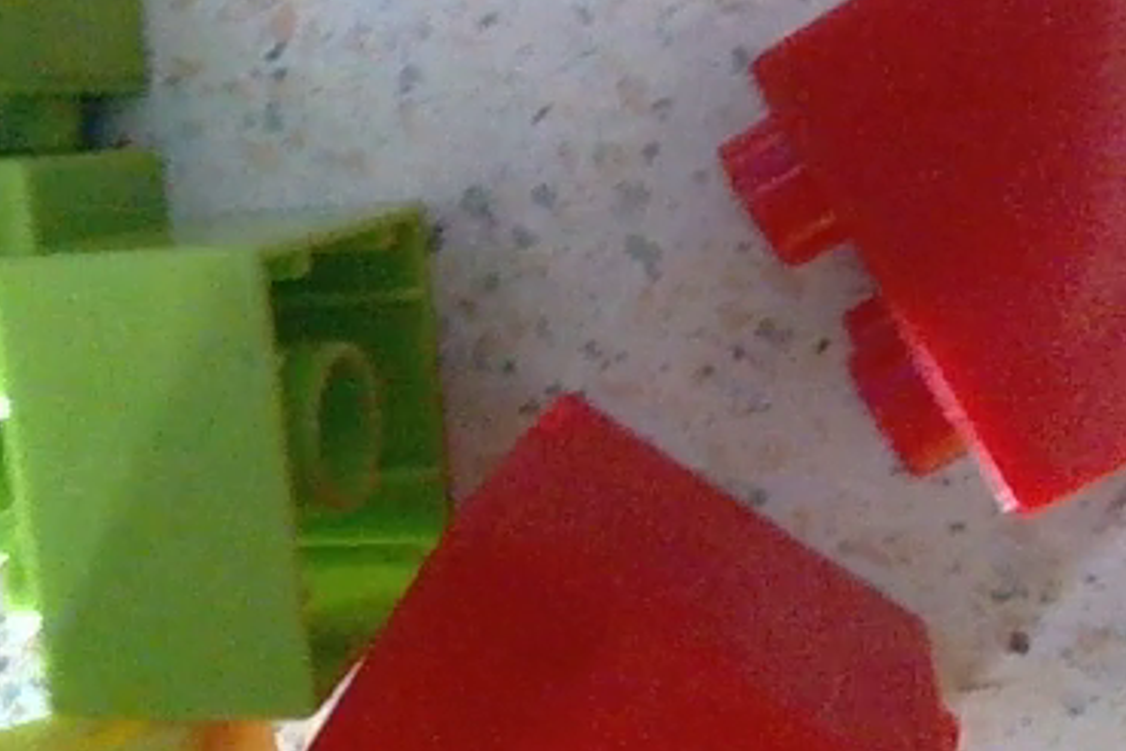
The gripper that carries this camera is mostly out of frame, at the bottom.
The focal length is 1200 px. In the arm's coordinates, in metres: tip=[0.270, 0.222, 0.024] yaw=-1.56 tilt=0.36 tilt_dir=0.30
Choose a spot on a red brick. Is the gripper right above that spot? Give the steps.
Red brick: at (627, 740)
Going straight down, the gripper lands at: (709, 736)
Error right in the picture ≈ -0.004 m
Error up in the picture ≈ 0.008 m
Picture right, in the arm's axes = (cos(yaw), sin(yaw)) = (cos(-1.56), sin(-1.56)) = (0.011, -1.000)
Picture up, in the arm's axes = (-sin(yaw), cos(yaw)) = (1.000, 0.011)
Move = error right · picture right + error up · picture up = -0.004 · (0.011, -1.000) + 0.008 · (1.000, 0.011) = (0.008, 0.004) m
Target = tip + move = (0.270, 0.222) + (0.008, 0.004) = (0.278, 0.226) m
Distance to move = √(0.008² + 0.004²) = 0.009 m
Lined up (within 0.02 m)? 0.009 < 0.02, so yes
